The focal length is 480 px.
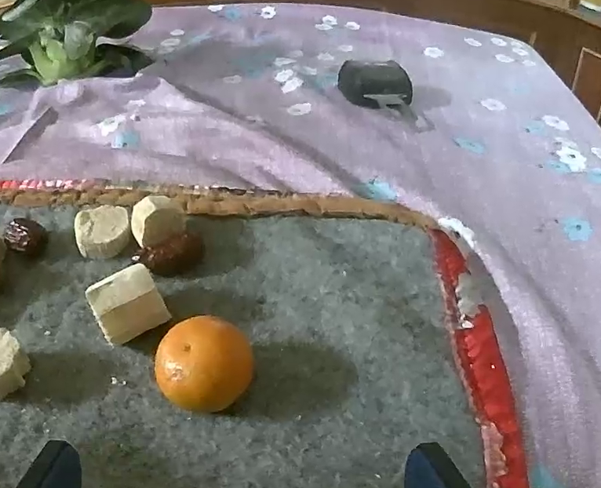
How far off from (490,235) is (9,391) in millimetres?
239

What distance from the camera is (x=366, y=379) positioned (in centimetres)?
17.1

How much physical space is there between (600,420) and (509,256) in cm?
10.1

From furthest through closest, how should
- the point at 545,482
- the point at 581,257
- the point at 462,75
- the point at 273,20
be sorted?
the point at 273,20, the point at 462,75, the point at 581,257, the point at 545,482

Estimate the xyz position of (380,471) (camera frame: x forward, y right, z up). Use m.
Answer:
(0.145, 0.028, -0.073)

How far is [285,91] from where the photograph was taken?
1.242ft

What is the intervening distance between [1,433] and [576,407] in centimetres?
22.2

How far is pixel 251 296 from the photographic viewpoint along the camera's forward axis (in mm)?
201

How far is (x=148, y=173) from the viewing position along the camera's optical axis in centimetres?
26.6

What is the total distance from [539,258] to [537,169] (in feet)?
0.31

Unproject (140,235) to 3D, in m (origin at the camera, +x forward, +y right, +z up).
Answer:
(0.211, -0.072, 0.005)

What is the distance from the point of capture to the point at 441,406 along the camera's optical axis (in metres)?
0.16

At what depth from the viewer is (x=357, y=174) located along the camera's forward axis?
0.28 meters

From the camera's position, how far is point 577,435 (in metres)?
0.15

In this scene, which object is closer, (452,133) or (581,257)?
(581,257)

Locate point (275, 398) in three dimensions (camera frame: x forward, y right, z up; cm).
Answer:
(16.5, -0.8, -5.4)

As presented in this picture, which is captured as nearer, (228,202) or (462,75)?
(228,202)

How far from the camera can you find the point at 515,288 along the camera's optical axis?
8.22 inches

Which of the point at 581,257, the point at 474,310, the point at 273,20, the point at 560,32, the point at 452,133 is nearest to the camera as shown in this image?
the point at 474,310

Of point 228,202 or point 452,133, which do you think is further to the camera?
point 452,133

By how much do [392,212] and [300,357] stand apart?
3.56 inches

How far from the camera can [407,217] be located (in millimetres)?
229
